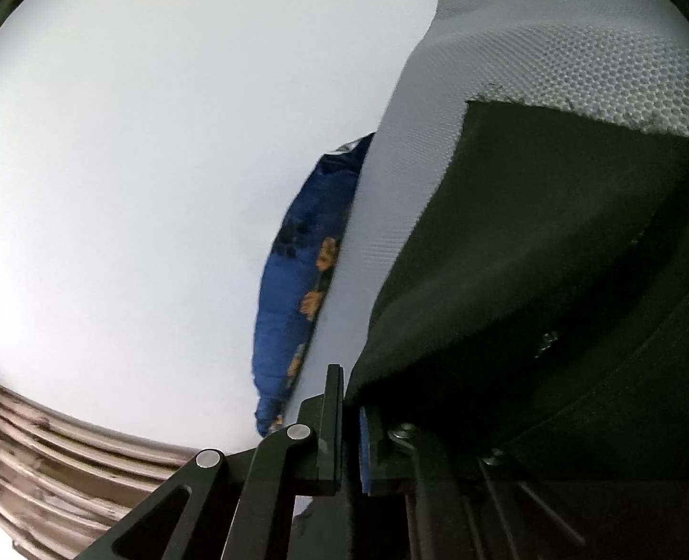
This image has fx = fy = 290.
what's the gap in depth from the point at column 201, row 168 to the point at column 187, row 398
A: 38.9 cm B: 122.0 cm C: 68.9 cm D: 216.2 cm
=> A
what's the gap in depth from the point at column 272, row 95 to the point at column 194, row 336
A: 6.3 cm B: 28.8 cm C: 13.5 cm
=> B
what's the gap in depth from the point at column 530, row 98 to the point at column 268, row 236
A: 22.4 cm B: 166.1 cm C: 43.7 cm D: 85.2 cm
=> C
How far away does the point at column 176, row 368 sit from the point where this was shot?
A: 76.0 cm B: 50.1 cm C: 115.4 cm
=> A
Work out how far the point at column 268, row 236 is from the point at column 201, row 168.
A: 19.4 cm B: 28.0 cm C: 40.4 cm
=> A
